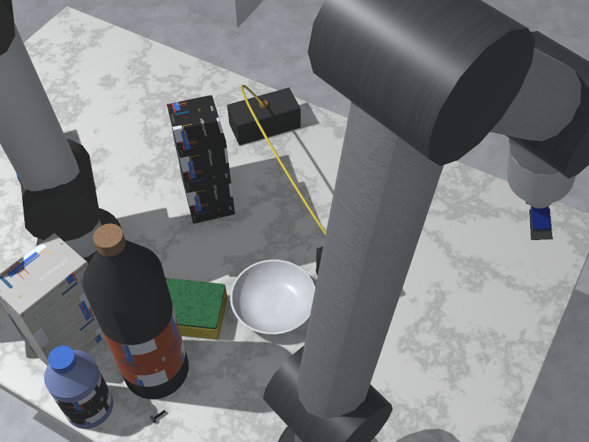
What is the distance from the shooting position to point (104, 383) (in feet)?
3.103

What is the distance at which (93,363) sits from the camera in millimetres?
908

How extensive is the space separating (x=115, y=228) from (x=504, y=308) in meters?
0.577

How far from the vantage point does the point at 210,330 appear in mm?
1016

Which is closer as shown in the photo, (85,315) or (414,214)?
(414,214)

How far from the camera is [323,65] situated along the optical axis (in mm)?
453

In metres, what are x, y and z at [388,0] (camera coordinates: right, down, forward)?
(0.053, -0.123, 0.420)

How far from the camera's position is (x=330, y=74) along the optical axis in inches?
17.88

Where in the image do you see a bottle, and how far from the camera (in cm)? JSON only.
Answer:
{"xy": [78, 387], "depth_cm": 88.4}

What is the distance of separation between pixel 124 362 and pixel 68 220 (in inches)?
8.19

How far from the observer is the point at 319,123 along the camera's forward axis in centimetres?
128.1

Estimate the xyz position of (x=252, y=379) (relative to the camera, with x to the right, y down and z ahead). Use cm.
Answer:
(-5.7, 21.2, 100.3)

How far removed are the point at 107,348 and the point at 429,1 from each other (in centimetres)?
76.2

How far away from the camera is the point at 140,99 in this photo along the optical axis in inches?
51.91

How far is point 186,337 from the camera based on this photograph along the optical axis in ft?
3.418

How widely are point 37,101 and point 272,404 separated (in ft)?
1.414

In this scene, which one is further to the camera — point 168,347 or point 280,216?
point 280,216

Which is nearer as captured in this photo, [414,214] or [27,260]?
[414,214]
